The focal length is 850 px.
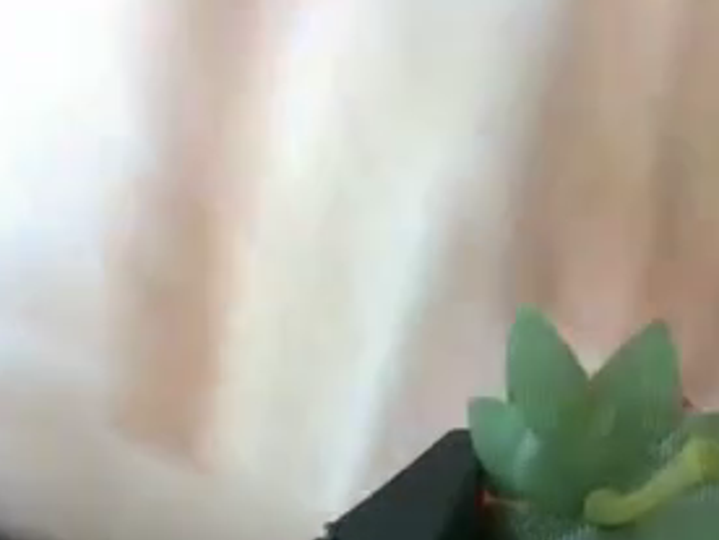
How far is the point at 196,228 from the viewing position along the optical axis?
0.425 feet

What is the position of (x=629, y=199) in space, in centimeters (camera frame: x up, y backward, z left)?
(0.9, -10.2, -3.3)

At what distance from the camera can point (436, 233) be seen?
11.4cm

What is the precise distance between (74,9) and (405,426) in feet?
0.24

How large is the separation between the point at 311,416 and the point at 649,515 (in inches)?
2.75

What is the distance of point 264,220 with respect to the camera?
0.12m

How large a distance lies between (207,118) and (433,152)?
32 mm

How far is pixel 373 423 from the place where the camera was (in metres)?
0.14

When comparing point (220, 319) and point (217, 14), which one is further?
point (220, 319)

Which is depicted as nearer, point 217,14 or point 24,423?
point 217,14

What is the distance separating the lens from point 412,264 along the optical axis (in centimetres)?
11.8

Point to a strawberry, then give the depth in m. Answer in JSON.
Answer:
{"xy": [600, 528], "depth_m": 0.081}

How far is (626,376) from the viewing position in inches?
3.36

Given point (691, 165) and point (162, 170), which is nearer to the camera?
point (691, 165)

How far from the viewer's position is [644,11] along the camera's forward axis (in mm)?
90

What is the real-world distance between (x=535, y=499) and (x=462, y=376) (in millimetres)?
39

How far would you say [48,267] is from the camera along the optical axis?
5.71 inches

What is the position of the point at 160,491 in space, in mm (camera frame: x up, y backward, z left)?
(-41, -163, 36)
